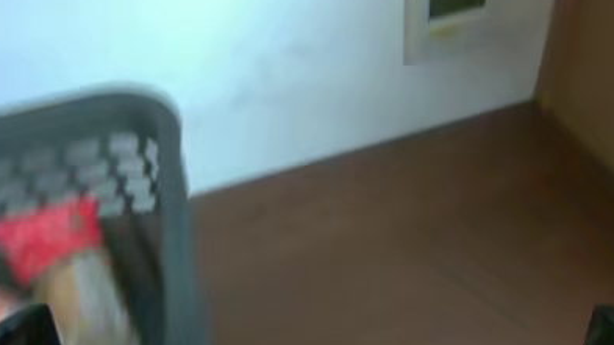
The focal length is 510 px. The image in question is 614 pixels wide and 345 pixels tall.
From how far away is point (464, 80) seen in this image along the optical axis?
72.2 centimetres

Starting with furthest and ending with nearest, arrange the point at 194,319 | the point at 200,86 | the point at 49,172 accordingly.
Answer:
1. the point at 200,86
2. the point at 49,172
3. the point at 194,319

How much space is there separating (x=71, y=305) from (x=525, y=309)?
451mm

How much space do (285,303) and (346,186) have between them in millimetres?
192

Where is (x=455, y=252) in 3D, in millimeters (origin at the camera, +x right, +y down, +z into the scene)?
(179, 95, 609)

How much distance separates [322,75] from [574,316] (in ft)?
1.31

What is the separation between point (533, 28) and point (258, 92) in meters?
0.40

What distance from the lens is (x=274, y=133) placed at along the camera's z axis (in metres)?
0.69

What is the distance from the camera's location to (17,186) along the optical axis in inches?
17.63

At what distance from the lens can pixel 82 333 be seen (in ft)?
1.42

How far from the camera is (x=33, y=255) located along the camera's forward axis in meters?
0.46

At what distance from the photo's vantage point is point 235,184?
2.383 feet

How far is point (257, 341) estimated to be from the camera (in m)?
0.56

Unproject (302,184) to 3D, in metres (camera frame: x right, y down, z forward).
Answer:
(-0.006, 0.017, 0.713)

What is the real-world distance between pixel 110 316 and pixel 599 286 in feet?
1.66

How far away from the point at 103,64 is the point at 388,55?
0.34 m

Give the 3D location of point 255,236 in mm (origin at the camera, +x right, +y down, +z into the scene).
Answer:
(-65, 81, 659)

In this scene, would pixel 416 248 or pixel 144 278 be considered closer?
pixel 144 278

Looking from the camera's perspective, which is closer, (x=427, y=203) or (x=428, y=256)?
(x=428, y=256)

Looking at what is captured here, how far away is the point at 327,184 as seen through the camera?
70.7 centimetres

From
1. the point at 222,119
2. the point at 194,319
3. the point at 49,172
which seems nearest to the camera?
the point at 194,319

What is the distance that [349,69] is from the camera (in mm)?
650
